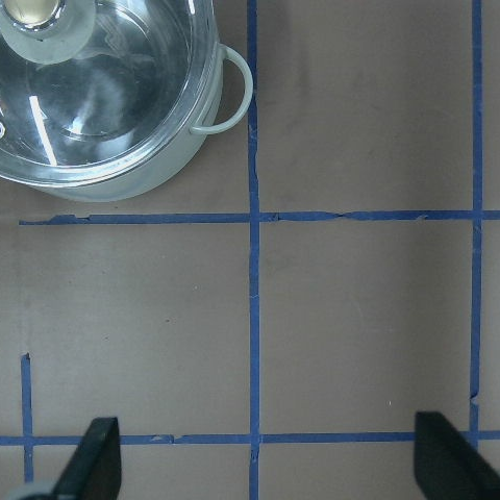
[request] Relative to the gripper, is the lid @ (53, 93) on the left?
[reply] Yes.
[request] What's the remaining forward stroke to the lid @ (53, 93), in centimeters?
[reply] About 31.4 centimeters.
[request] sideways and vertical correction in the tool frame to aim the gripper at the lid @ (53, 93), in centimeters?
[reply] 17.6 centimeters left, then 17.1 centimeters up.
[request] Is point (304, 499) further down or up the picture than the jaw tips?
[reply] Down.
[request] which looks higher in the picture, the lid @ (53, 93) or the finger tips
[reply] The lid @ (53, 93).
